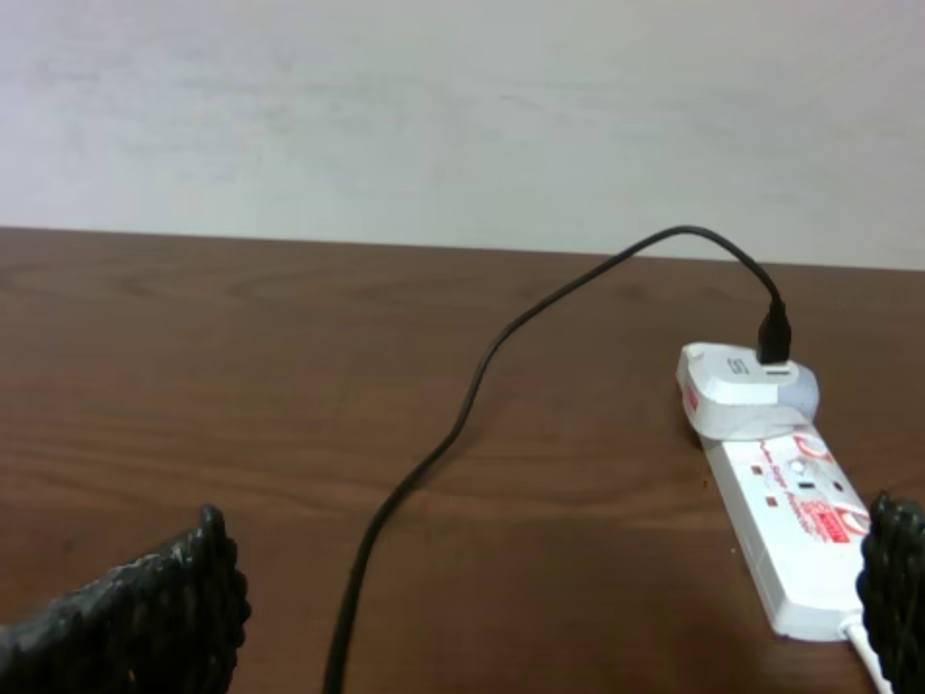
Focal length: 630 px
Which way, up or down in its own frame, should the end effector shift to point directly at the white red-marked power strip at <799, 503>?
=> down
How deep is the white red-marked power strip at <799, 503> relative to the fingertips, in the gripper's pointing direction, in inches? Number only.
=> 6.8
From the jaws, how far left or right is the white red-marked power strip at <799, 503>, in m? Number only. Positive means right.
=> 0.124
